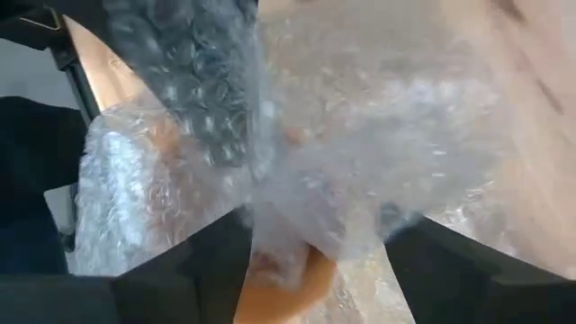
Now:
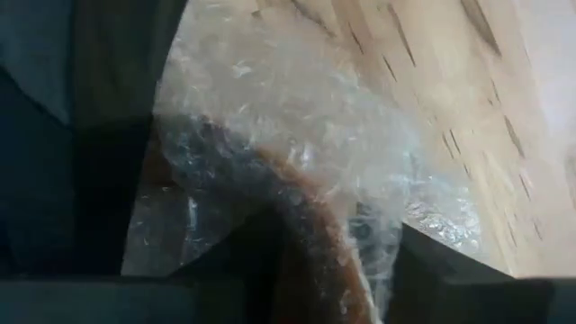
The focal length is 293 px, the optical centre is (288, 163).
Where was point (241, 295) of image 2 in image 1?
on the gripper
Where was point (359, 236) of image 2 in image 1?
moved
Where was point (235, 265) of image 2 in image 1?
on the gripper
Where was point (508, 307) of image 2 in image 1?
on the gripper
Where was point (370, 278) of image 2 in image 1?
moved
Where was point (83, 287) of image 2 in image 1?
on the gripper
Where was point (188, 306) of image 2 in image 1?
on the gripper
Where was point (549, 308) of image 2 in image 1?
on the gripper
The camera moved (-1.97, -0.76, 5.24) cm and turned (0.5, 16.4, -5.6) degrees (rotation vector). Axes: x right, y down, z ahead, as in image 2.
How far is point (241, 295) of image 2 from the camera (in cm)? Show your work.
In image 1: it moves with the camera, so can't triangulate
Depth by eye ≈ 5.2 cm
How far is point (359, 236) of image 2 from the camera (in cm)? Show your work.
In image 1: it moved, so can't triangulate
Depth by eye ≈ 8.6 cm
